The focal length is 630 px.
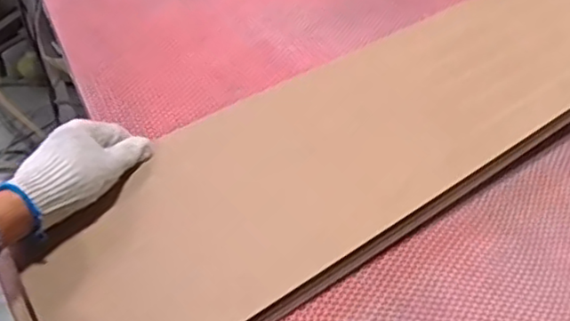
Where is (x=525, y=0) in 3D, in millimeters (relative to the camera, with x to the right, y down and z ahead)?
(319, -212, 795)

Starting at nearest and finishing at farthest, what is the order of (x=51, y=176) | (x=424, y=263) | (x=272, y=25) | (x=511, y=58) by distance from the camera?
(x=51, y=176) < (x=424, y=263) < (x=511, y=58) < (x=272, y=25)

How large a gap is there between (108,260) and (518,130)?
431 millimetres

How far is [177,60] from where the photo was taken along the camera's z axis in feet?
2.592

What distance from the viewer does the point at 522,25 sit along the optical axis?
763 mm

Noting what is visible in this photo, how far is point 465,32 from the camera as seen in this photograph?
0.746 metres

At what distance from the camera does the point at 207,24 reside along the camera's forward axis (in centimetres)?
83.0

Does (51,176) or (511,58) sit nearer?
(51,176)

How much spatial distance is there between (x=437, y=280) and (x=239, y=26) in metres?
0.419

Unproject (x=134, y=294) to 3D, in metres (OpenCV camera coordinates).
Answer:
(-0.124, 0.109, 0.555)

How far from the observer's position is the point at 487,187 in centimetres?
66.2

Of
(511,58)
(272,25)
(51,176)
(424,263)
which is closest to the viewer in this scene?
(51,176)

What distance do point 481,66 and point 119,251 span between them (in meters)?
0.441

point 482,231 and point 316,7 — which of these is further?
point 316,7

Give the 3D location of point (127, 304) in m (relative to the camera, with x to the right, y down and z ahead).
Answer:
(-0.129, 0.115, 0.552)

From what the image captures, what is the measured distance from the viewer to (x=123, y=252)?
576 mm

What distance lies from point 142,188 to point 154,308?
11.4 cm

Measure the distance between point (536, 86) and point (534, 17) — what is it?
124 mm

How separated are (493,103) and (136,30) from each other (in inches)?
18.07

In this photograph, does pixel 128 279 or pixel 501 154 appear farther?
pixel 501 154

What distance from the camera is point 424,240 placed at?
0.626m

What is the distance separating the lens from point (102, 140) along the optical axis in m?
0.595

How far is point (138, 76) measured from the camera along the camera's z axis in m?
0.774
